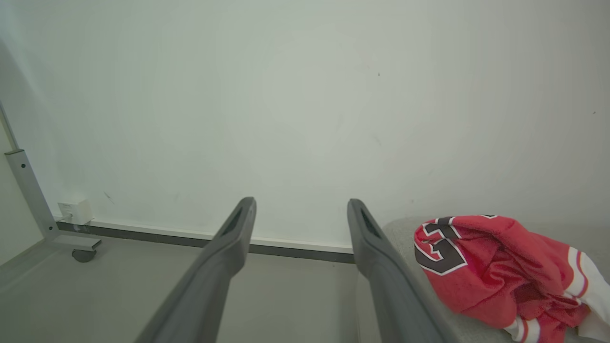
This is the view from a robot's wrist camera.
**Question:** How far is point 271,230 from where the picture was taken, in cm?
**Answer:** Approximately 78.4cm.

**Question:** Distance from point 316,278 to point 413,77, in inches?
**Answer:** Straight line: 24.5in.

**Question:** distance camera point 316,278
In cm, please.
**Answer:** The depth is 74.2cm.

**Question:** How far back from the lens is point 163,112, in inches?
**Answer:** 25.9in.

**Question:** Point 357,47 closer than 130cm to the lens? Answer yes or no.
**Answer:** yes

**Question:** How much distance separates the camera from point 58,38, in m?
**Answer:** About 0.603m from the camera.

